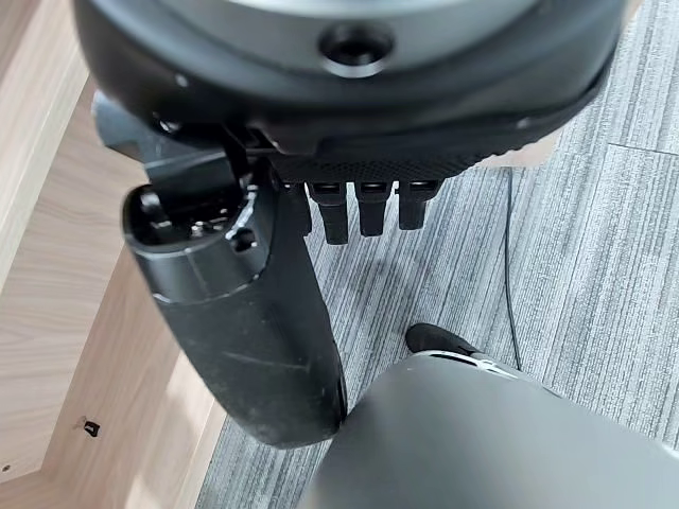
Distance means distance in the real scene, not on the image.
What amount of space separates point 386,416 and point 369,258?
0.470 m

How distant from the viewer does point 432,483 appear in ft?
0.238

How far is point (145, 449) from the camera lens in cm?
51.5

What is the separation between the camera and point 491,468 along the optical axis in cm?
7.8

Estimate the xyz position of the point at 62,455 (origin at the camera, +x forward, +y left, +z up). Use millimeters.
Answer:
(555, 489, -336)

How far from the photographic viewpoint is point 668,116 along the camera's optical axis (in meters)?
0.490

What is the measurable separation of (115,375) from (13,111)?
1.466 feet

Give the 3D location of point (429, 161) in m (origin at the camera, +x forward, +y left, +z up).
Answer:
(0.065, -0.018, 0.021)

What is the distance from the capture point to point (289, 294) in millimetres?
65

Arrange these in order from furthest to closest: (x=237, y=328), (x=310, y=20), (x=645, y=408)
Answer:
(x=645, y=408) > (x=237, y=328) > (x=310, y=20)

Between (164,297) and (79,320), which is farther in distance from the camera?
(79,320)

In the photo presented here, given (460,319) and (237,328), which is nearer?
(237,328)

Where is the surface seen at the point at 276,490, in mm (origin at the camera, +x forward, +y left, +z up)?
(525, 103, -370)

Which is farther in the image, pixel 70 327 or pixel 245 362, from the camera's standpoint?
pixel 70 327

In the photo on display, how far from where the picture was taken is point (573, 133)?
520mm

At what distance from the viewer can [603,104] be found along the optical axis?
1.694ft

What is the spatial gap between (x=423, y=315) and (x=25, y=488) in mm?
733

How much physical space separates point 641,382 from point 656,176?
1.023 feet

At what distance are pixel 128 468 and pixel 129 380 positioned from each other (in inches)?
5.44

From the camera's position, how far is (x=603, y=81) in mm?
49

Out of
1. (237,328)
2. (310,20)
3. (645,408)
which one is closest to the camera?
(310,20)

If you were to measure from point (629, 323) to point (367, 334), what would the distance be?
38.7 cm

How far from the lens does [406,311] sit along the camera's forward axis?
1.735ft
